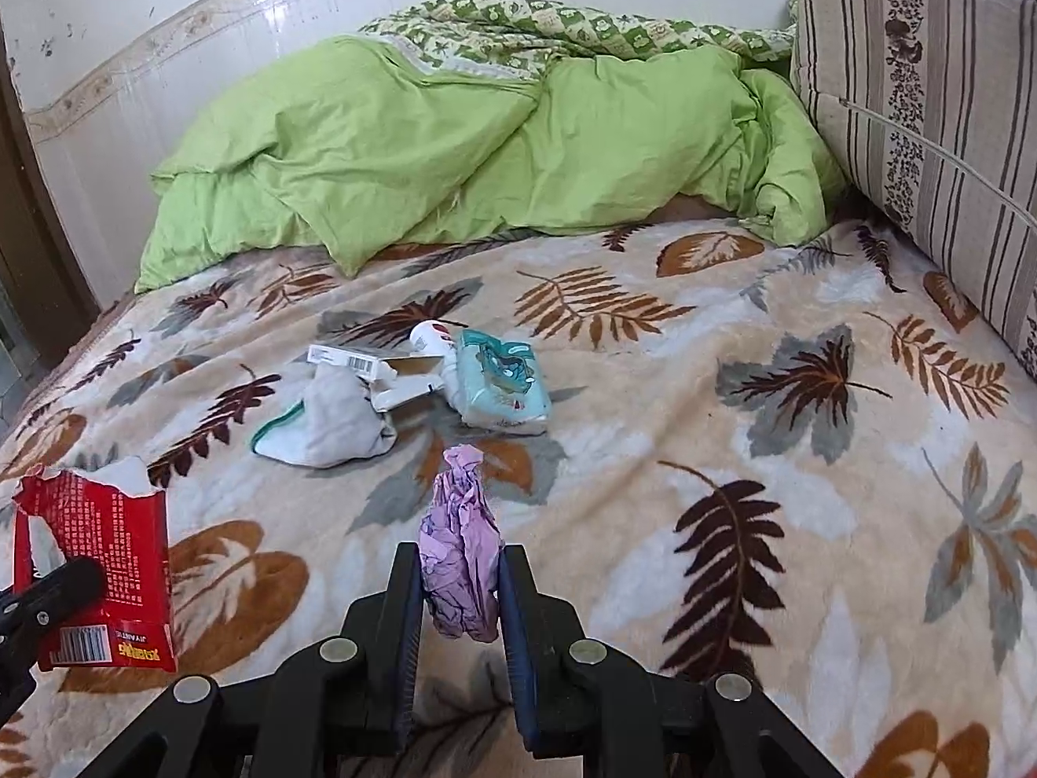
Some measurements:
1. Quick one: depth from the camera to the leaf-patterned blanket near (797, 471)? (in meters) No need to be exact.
Roughly 0.22 meters.
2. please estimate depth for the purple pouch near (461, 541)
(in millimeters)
That's 113 millimeters.
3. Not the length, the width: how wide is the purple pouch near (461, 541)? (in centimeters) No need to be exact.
Roughly 2 centimeters.
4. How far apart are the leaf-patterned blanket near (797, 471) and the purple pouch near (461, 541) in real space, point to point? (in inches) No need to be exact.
roughly 9 inches
